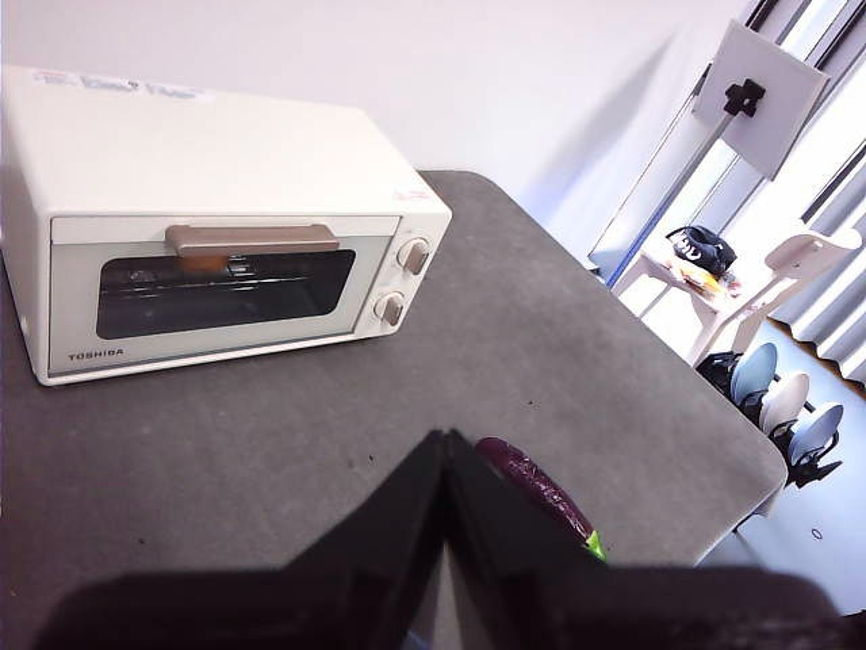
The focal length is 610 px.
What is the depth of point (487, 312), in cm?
88.8
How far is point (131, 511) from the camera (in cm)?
48.7
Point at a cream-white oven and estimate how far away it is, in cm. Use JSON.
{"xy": [187, 224], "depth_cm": 46.0}
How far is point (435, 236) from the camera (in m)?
0.63
